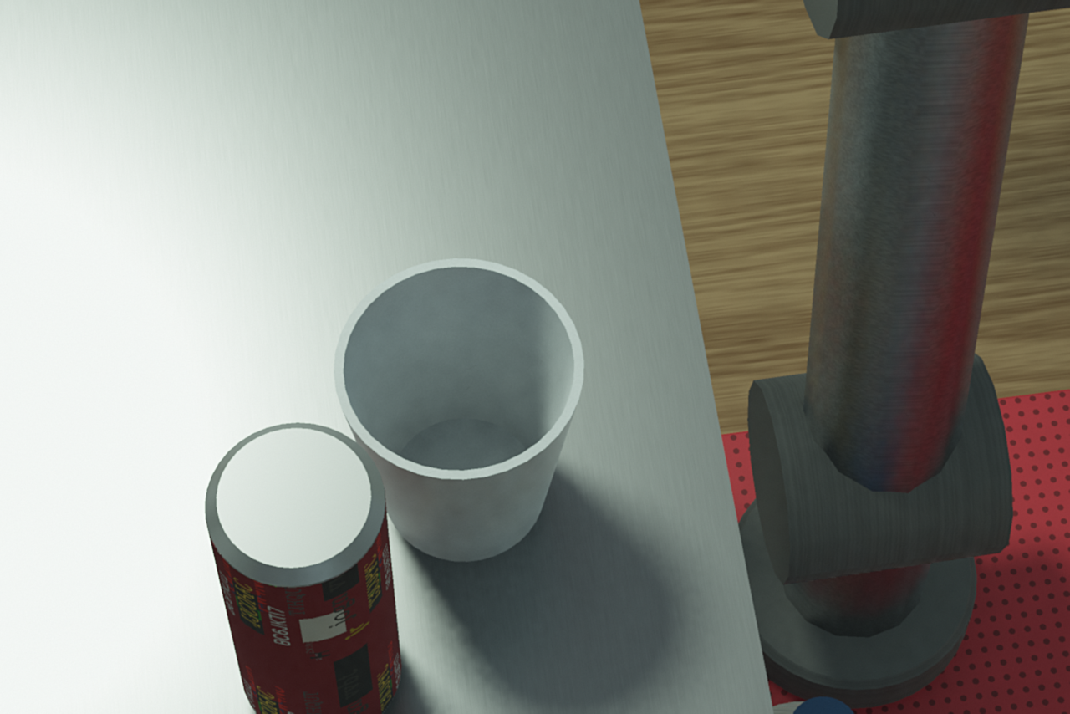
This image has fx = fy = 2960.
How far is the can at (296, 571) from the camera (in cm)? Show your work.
Real size: about 5.2 cm
Opposite edges: (218, 579), (391, 562)
Size in pixels = sqrt((391 - 218)^2 + (579 - 562)^2) = 174 px
Depth = focal length * real size / size in pixels = 2960 * 5.2 / 174 = 88.5 cm
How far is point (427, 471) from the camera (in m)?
0.917
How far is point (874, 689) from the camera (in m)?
1.565
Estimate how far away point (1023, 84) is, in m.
2.596
